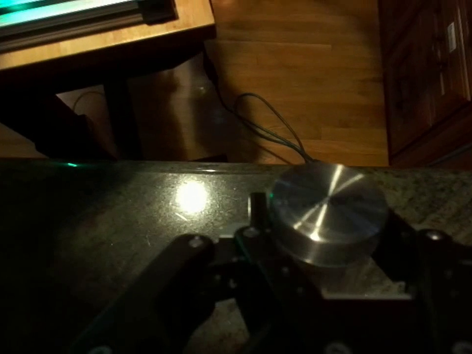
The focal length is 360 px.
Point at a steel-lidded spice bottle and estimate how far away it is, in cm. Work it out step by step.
Pixel: (331, 215)
Edge pixels: (267, 195), (381, 233)
Apparent size = sqrt((381 - 267)**2 + (233 - 195)**2) = 120 px
Actual size ~ 4.4 cm
Depth = focal length * actual size / apparent size = 360 * 4.4 / 120 = 13.2 cm
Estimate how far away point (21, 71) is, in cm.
41.9
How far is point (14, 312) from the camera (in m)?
0.34
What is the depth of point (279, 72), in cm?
142.7
